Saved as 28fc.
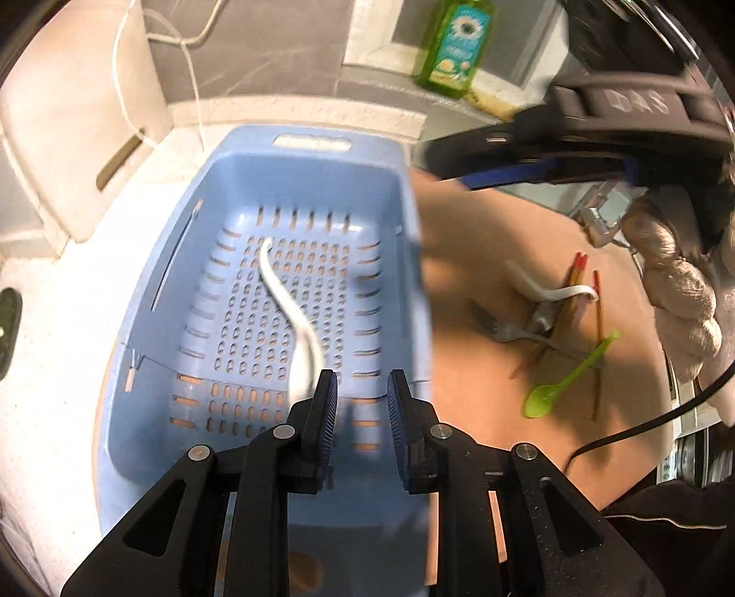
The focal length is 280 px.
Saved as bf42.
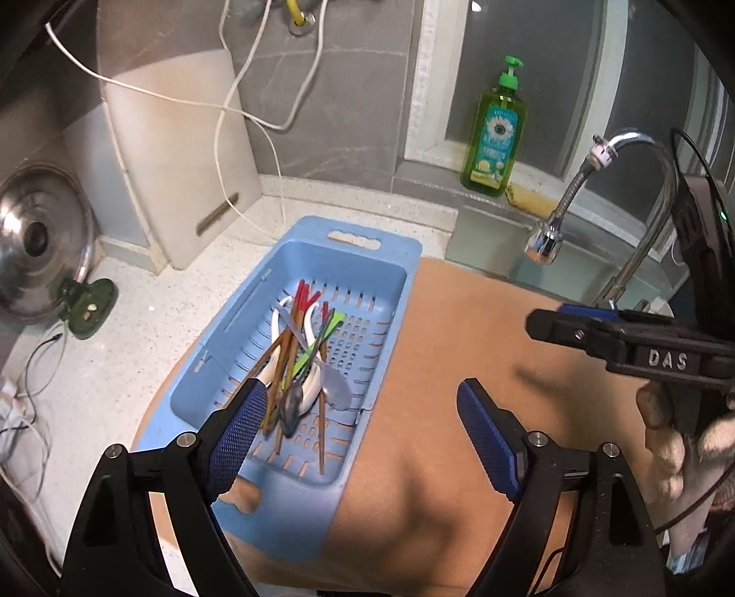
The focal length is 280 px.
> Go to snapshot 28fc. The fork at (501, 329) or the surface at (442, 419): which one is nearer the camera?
The surface at (442, 419).
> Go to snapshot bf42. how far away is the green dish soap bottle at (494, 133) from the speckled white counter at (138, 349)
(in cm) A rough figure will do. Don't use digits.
Seventy centimetres.
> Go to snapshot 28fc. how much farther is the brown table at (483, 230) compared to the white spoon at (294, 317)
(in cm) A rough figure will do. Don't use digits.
Eight centimetres.
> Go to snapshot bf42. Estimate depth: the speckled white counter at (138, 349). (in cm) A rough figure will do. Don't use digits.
Thirty-two centimetres.
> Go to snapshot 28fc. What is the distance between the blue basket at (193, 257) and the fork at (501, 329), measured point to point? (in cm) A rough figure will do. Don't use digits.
Twenty-seven centimetres.
